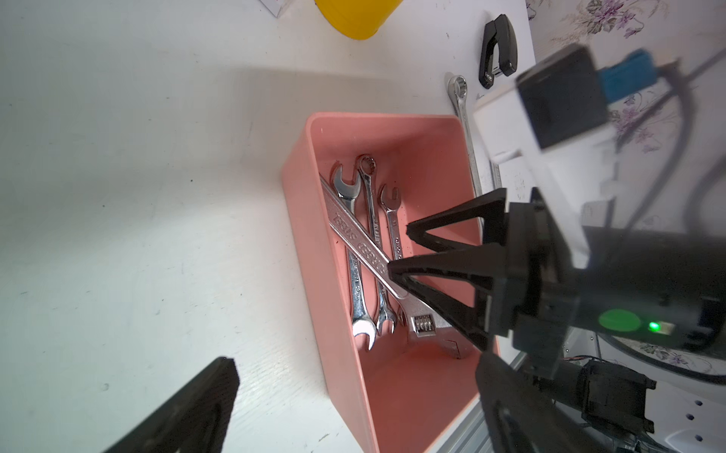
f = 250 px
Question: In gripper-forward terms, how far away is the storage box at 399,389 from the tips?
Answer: Still 8.5 cm.

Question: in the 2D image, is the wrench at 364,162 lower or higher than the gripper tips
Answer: The wrench at 364,162 is higher in the 2D image.

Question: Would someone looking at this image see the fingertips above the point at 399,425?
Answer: Yes.

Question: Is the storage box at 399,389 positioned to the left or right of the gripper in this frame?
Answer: My answer: right.

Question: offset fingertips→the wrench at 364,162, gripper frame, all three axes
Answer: Should be 0.5 cm to the right, 1.9 cm up and 20.6 cm forward.

